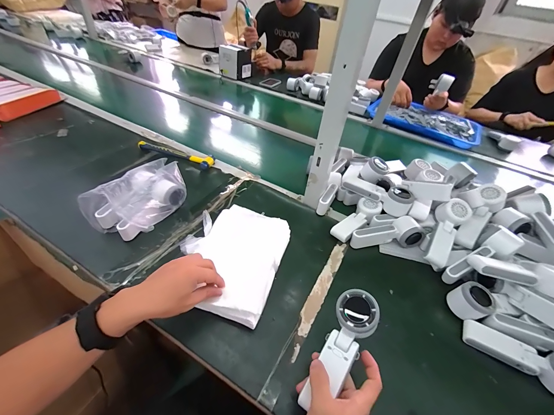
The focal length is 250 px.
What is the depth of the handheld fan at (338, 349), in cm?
35.0
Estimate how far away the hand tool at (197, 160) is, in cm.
75.6
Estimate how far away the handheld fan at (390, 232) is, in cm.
57.5
